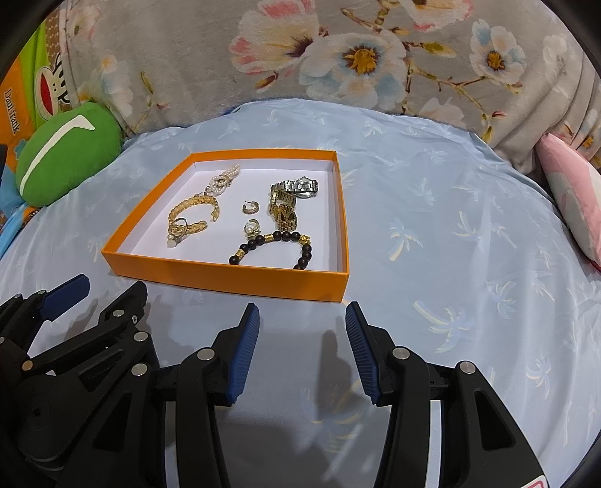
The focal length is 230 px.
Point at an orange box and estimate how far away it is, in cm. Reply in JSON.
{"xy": [188, 178], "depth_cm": 29.3}
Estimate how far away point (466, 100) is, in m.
0.335
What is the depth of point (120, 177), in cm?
32.0
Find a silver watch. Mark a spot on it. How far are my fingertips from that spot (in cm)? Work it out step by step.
Where the fingertips would meet: at (303, 316), depth ≈ 12.9 cm
Silver watch: at (303, 187), depth ≈ 25.1 cm
Forward = object depth - fingertip depth = 25.1 - 12.9 = 12.2 cm
Right of the fingertips ≈ 0.1 cm
Down from the fingertips ≈ -10.9 cm
Total distance = √(forward² + right² + down²) = √(12.2² + 0.1² + (-10.9)²) = 16.4 cm
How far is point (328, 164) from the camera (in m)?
0.295
